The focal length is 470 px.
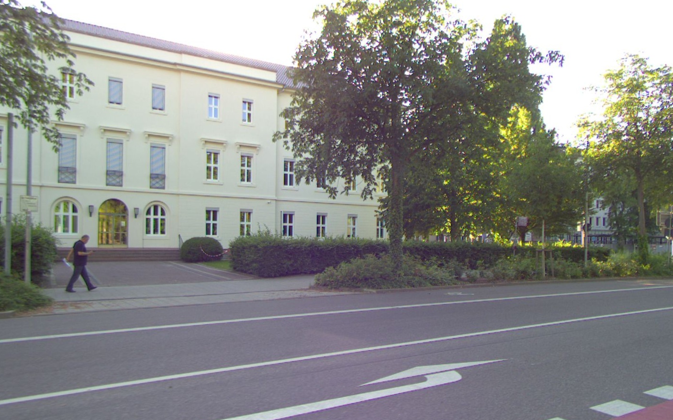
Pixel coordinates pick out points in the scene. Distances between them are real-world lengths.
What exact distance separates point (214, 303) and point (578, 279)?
15939mm

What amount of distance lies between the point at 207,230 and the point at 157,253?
555 centimetres

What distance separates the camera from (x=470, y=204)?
94.4 ft

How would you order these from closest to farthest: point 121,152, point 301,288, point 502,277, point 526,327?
1. point 526,327
2. point 301,288
3. point 502,277
4. point 121,152

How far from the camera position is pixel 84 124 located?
29.5 meters

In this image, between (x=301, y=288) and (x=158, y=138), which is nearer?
(x=301, y=288)

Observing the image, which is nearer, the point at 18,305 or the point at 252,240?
the point at 18,305

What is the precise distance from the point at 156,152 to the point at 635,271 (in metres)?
29.3

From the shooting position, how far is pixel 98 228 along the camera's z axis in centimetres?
3535

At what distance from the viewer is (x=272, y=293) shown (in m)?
13.3

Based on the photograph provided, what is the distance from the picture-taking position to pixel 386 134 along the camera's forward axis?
604 inches

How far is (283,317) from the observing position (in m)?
8.89

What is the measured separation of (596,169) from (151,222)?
1090 inches

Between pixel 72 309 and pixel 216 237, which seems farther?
pixel 216 237

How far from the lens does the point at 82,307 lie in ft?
33.4

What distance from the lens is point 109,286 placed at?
1472 cm

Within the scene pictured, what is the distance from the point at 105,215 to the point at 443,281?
2566 cm

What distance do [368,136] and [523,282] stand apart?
26.0 ft

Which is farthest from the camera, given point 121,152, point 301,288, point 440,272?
point 121,152

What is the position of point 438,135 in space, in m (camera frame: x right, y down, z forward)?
(3.71, -2.63, 17.88)

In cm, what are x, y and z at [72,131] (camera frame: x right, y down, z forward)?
(-1678, -481, 2915)

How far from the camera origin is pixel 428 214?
106 feet

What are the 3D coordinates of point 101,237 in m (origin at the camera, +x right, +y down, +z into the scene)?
(-15.40, 1.75, 29.89)
